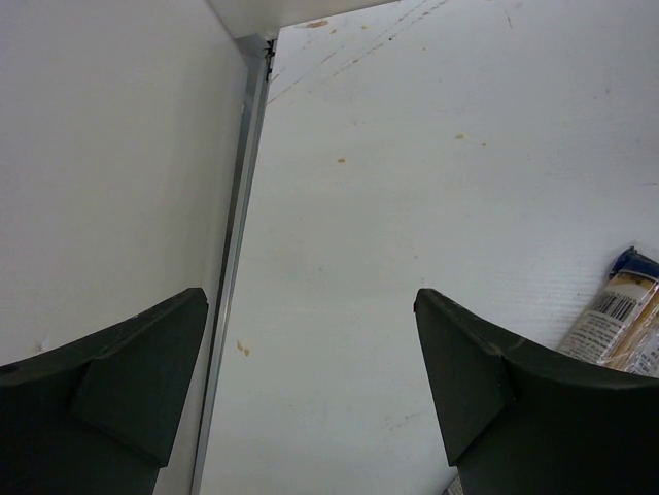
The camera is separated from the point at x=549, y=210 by 36.1 cm.
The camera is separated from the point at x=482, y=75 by 42.7 cm.
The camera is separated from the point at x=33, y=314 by 29.7 cm.
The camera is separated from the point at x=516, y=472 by 7.5 cm.
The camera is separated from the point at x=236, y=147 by 57.2 cm.
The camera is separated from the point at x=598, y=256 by 33.6 cm.
